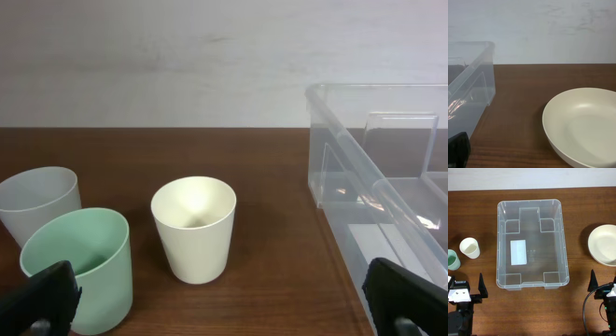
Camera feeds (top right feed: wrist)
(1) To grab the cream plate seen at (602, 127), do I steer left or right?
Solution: Right, that's it.
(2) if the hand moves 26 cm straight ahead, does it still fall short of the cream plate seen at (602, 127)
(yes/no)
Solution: no
